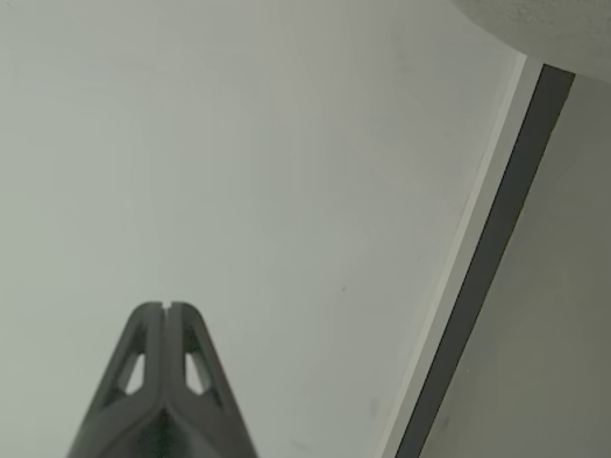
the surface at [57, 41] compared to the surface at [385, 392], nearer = surface at [57, 41]
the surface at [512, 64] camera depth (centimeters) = 70.7
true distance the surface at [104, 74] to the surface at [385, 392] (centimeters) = 58.9
